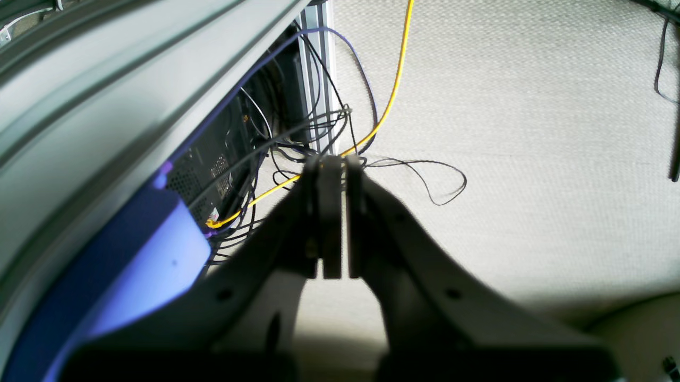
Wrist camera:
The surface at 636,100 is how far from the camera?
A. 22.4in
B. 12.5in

A

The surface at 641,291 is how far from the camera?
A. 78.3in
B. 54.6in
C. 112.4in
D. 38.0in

D

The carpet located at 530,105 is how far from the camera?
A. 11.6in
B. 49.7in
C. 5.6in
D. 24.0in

D

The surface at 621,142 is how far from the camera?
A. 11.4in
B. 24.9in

B

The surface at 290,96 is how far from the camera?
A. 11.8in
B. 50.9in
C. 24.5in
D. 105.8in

C

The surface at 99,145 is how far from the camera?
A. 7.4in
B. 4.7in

B

